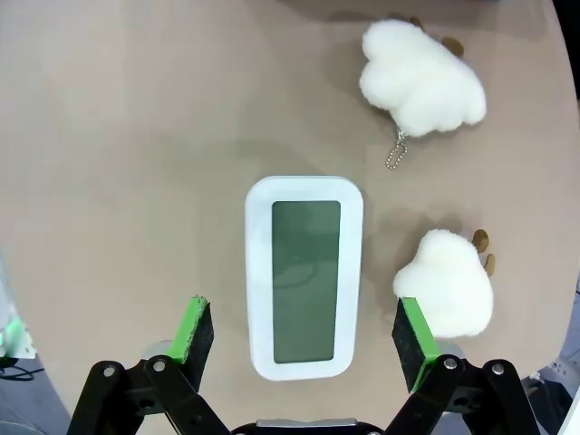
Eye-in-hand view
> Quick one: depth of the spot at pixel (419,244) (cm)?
25
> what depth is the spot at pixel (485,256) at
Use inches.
10
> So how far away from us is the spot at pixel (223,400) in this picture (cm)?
26
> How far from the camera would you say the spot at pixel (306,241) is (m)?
0.19
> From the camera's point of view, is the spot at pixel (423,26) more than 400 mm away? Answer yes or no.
no
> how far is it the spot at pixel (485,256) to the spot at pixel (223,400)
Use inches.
10
